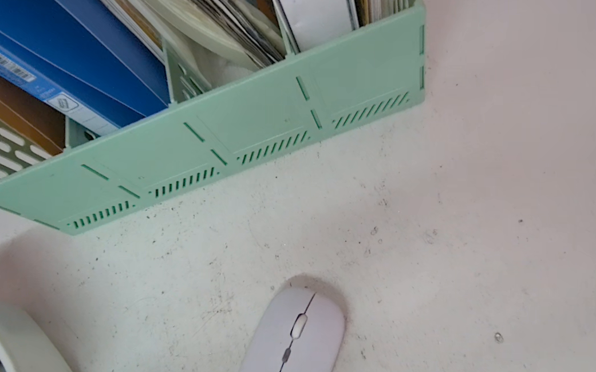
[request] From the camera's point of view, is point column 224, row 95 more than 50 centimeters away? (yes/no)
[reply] No
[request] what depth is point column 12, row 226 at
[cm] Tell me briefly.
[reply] Maybe 39 centimeters.
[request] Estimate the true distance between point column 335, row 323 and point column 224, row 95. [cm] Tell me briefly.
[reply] Looks like 15 centimeters.
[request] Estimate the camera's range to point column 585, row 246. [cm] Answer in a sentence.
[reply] It's roughly 23 centimeters from the lens.
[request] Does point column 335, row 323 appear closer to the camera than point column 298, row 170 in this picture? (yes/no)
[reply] Yes
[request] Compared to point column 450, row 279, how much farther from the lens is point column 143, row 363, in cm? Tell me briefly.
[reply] Just about 5 centimeters.
